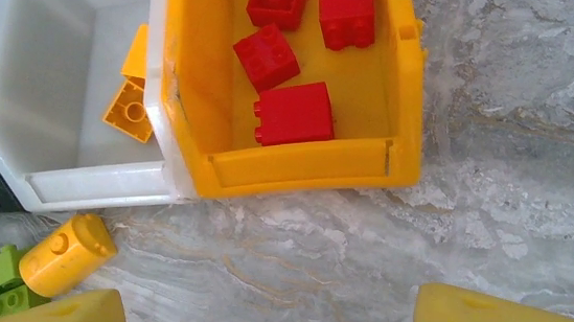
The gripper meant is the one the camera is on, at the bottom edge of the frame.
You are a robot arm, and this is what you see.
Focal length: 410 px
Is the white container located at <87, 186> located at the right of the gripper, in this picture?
no
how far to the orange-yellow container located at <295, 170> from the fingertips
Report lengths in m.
0.125 m
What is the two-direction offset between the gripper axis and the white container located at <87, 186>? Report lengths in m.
left 0.107 m, down 0.051 m
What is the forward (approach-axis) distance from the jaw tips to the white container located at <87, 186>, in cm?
14.3 cm
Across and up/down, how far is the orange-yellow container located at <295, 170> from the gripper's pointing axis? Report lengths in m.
right 0.015 m, down 0.029 m
